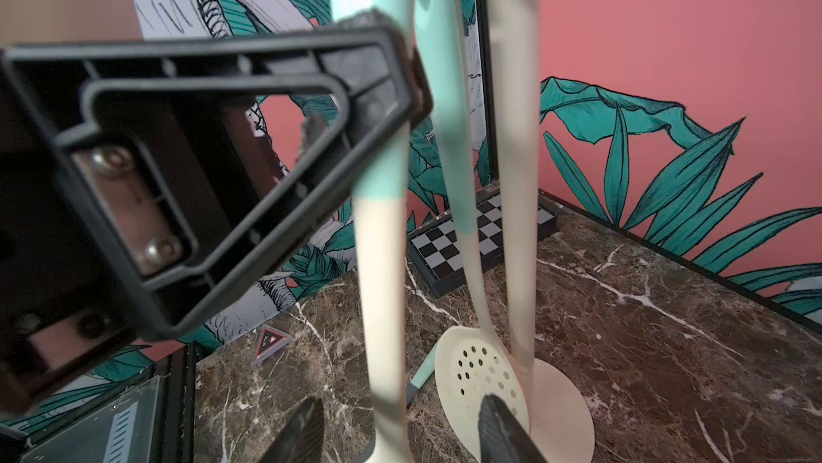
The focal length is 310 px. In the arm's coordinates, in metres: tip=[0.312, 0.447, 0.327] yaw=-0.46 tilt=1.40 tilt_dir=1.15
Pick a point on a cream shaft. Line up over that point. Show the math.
Cream shaft: at (381, 283)
Where the gripper would land: (409, 430)
Gap right in the image ≈ 0.004 m
Gap up in the image ≈ 0.013 m
Image right, in the arm's axes = (cos(yaw), sin(yaw)) = (cos(-0.46), sin(-0.46)) = (0.896, -0.444)
Image up, in the arm's axes = (-sin(yaw), cos(yaw)) = (0.444, 0.896)
Move = gap right × image right + gap up × image up = 0.004 × (0.896, -0.444) + 0.013 × (0.444, 0.896) = (0.009, 0.010) m
Goal = tip + move = (0.312, 0.447) + (0.009, 0.010) = (0.321, 0.457) m
Length of the move = √(0.009² + 0.010²) = 0.013 m
Already lined up (within 0.02 m)? 0.013 < 0.02, so yes
